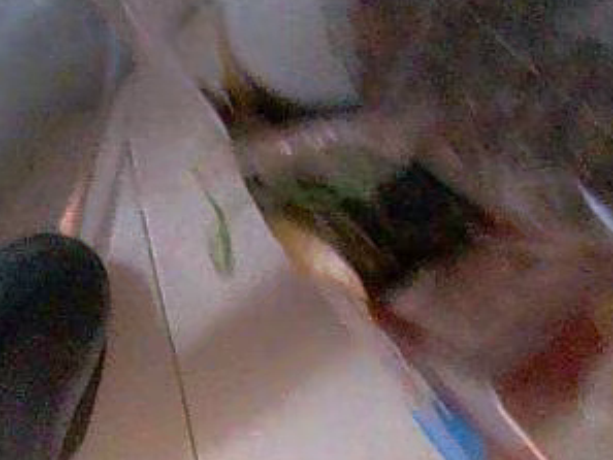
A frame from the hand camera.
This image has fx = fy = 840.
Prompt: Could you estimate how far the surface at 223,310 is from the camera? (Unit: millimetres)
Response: The camera is 530 mm from the surface at 223,310.

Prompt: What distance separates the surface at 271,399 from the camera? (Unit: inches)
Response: 21.1 in.

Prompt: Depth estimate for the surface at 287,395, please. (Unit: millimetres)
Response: The surface at 287,395 sits about 536 mm away.

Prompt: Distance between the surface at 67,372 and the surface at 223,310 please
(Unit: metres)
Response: 0.446 m

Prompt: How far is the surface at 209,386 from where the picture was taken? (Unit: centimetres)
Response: Approximately 52.9 cm.

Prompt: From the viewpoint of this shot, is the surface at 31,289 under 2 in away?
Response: no

